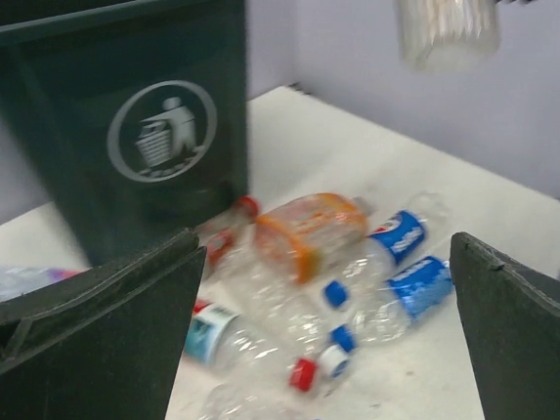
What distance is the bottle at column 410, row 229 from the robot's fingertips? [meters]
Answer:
0.450
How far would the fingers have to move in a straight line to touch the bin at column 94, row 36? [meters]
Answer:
0.352
